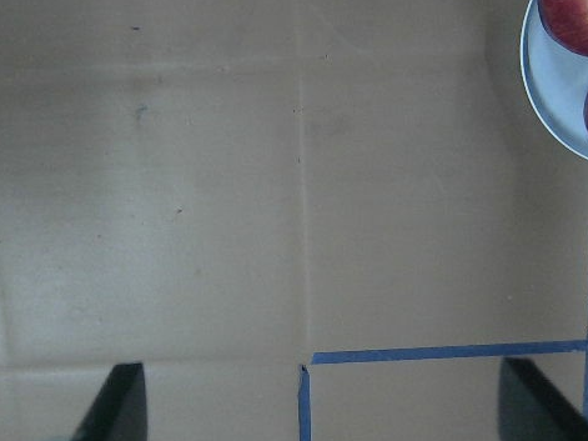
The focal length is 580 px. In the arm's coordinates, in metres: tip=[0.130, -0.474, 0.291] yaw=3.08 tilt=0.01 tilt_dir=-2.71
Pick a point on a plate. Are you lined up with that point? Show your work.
Plate: pixel (553, 101)
Going straight down, the gripper lands at: (291, 203)
Gap right in the picture ≈ 0.198 m
Gap up in the picture ≈ 0.073 m
Picture right, in the arm's axes = (cos(yaw), sin(yaw)) = (cos(3.08), sin(3.08)) = (-0.998, 0.062)
Picture up, in the arm's axes = (-sin(yaw), cos(yaw)) = (-0.062, -0.998)
Move = gap right × picture right + gap up × picture up = 0.198 × (-0.998, 0.062) + 0.073 × (-0.062, -0.998) = (-0.202, -0.061) m
New position = tip + move = (0.130, -0.474) + (-0.202, -0.061) = (-0.072, -0.535) m
Length of the move = √((-0.202)² + (-0.061)²) = 0.211 m
Lined up (within 0.02 m)? 0.211 ≥ 0.02, so no
